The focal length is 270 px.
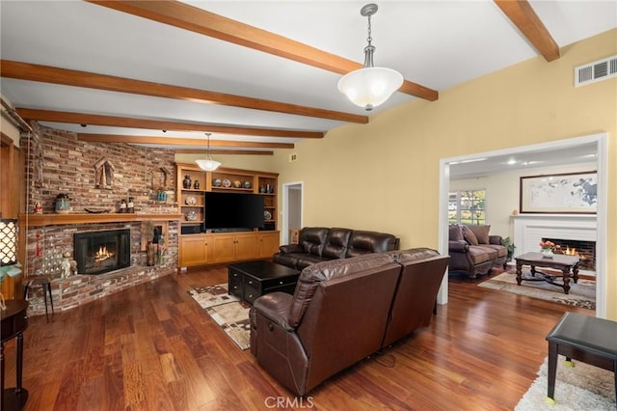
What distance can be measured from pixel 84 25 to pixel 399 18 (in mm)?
2465

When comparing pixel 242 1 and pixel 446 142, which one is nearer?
pixel 242 1

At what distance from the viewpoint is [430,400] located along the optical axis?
195 centimetres

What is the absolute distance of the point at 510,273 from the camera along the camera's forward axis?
580 cm

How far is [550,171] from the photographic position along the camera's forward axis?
21.4ft

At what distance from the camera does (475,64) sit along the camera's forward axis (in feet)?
9.89

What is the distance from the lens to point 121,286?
4566 mm

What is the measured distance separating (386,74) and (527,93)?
7.36 feet

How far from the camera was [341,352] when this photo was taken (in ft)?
6.78

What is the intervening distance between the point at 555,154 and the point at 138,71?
7048 mm

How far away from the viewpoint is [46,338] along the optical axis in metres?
2.86

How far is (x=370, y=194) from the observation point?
4.83m

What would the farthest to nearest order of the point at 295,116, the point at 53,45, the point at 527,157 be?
the point at 527,157, the point at 295,116, the point at 53,45

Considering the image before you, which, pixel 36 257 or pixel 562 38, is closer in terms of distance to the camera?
pixel 562 38

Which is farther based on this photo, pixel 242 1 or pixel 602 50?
pixel 602 50

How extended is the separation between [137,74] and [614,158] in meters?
4.75

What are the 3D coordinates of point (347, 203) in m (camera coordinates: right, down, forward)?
(0.78, -0.05, 5.33)

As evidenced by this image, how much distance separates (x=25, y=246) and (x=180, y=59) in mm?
3375

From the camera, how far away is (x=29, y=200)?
12.5ft

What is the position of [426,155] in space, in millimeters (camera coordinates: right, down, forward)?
(1754, -737, 3961)

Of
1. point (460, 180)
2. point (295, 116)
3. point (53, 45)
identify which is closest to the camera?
point (53, 45)

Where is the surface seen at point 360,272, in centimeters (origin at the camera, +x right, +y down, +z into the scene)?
(38, 49, 197)

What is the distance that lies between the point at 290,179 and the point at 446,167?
403 cm
